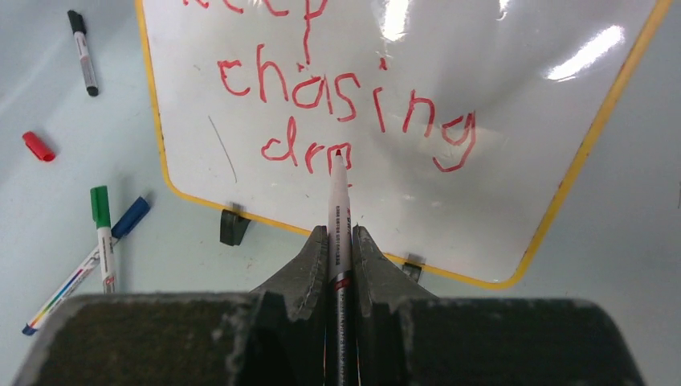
Query: Tell me how far into the scene the point at x=268, y=289 sits, measured from the camera.
Result: About 3.1 inches
Query: What is the true 3D distance from the point at x=119, y=256 to the point at x=618, y=129?
Result: About 18.6 inches
Query: How far from the camera would you say the point at x=85, y=231 is?
Result: About 12.8 inches
Query: So how far away from us is the point at x=147, y=255 in this picture?
Result: About 12.2 inches
